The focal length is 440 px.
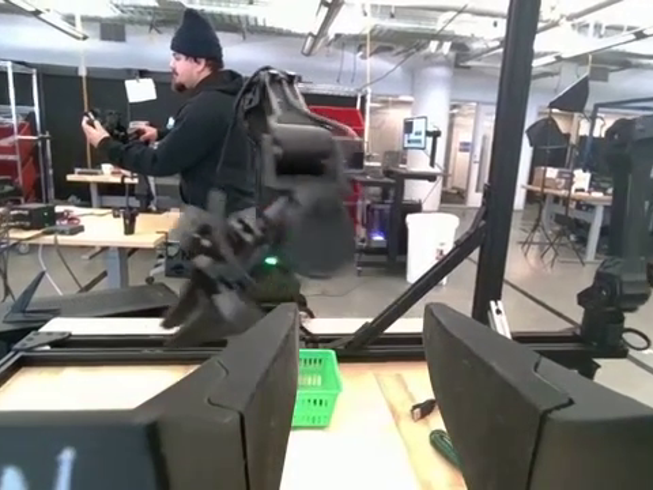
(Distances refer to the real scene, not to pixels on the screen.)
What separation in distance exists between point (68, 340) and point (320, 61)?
15.385ft

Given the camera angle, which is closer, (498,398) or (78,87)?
(498,398)

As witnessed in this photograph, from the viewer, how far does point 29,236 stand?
1710 millimetres

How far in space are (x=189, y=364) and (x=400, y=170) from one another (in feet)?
11.11

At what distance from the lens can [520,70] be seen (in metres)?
0.64

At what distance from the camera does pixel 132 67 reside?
175.13 inches

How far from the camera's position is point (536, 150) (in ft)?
15.95

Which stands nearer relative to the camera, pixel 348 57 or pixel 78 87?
pixel 78 87

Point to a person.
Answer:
(197, 116)

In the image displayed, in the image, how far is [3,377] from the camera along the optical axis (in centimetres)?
60.1

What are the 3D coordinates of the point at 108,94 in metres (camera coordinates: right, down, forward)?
(-2.072, -1.425, 4.152)

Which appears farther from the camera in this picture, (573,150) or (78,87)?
(573,150)

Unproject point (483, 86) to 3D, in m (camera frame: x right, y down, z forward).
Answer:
(1.746, -1.763, 4.900)

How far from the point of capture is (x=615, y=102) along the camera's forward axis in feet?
15.49

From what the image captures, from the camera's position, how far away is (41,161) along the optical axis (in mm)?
3867

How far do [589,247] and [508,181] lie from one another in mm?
4971

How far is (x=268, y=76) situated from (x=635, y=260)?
671 millimetres

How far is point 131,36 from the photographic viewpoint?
445.0 cm
